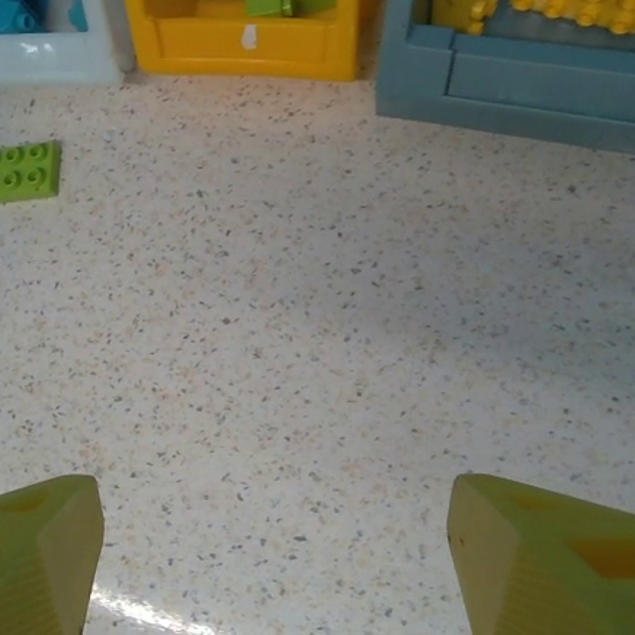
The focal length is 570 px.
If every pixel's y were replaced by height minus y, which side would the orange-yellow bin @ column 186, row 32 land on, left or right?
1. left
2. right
1
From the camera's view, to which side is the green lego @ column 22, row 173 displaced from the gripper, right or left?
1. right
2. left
2
